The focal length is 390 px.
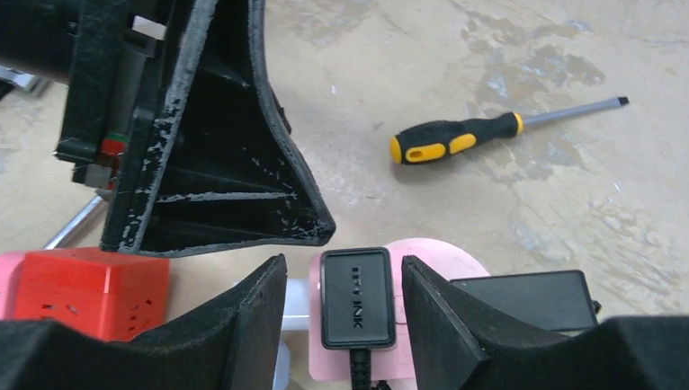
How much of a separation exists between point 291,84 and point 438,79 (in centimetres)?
12.6

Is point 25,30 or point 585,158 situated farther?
point 585,158

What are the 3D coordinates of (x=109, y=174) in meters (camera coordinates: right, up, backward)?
(-0.075, 0.006, -0.124)

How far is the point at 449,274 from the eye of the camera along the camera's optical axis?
0.784 ft

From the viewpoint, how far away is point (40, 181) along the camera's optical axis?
1.060 feet

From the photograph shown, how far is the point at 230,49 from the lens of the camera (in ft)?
0.326

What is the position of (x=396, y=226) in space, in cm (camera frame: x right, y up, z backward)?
(3.8, -2.3, -28.6)

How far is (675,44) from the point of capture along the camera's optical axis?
0.330m

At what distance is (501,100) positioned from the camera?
32.0cm

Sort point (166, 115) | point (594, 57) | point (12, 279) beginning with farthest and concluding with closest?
1. point (594, 57)
2. point (12, 279)
3. point (166, 115)

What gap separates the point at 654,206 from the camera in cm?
27.7

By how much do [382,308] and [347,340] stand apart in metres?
0.016

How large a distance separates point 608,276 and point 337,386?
197 millimetres

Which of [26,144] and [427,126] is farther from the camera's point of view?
[26,144]

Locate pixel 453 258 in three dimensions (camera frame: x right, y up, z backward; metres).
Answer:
(0.068, -0.040, -0.243)

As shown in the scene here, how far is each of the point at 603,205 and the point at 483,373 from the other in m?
0.278

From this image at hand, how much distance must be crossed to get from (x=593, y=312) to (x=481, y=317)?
0.460ft

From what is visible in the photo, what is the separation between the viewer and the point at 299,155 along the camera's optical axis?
132 mm

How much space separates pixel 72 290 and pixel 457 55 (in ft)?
1.083

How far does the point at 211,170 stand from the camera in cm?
12.5

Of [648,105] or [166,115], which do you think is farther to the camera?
[648,105]

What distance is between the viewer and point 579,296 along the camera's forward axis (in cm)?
18.9

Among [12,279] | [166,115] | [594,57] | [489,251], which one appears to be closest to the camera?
[166,115]
